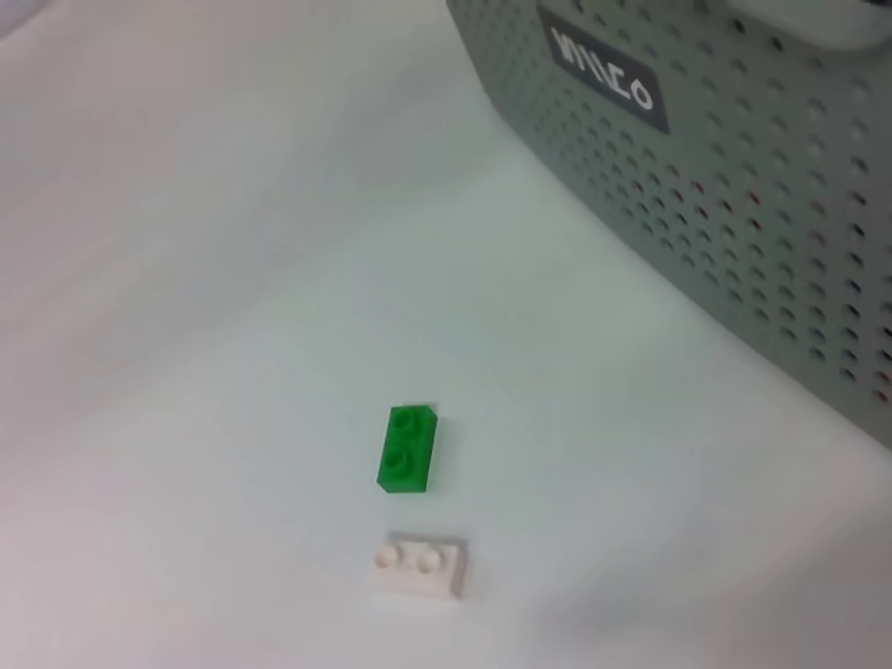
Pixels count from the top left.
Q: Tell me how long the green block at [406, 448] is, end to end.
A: 1.3 inches
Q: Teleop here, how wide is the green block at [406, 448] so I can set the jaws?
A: 0.7 inches
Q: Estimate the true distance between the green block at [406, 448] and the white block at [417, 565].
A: 1.8 inches
